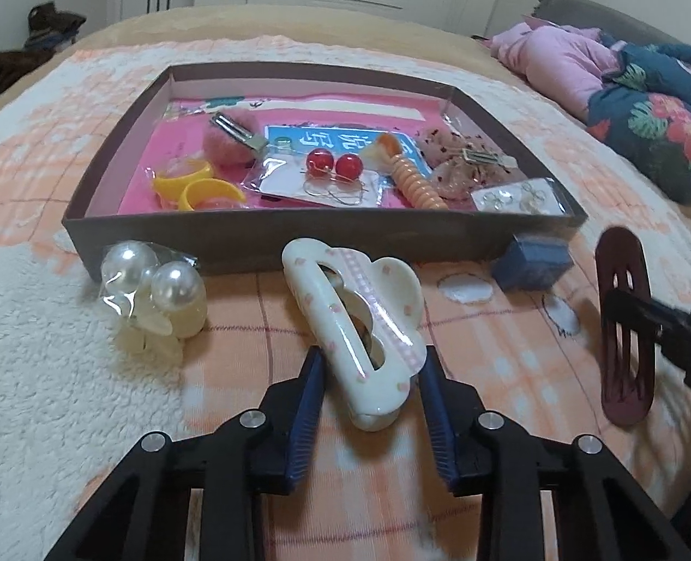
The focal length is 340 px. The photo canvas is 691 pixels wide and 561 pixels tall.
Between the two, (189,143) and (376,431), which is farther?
(189,143)

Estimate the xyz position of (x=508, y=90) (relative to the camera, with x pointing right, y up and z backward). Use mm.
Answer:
(336, 402, -563)

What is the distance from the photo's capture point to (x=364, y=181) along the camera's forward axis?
0.664 ft

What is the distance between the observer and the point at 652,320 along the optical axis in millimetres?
113

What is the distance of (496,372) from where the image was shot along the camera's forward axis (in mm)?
136

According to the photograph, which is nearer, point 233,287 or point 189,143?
point 233,287

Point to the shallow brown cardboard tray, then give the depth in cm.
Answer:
(278, 242), 14.1 cm

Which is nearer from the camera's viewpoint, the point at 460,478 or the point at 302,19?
the point at 460,478

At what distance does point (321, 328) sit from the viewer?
0.11m

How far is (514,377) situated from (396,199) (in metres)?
0.13

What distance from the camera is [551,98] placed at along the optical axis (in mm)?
696

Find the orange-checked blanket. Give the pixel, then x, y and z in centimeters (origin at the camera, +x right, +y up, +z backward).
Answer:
(507, 366), at (7.4, -4.0, -13.9)

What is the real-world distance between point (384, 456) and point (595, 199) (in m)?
0.35

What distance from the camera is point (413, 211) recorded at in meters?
0.14

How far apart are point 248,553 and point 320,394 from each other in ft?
0.20

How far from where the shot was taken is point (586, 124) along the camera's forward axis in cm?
59.9

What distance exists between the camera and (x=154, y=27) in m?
0.60

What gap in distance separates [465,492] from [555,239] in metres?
0.16

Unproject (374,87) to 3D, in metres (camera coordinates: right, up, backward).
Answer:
(0.027, 0.198, -0.304)
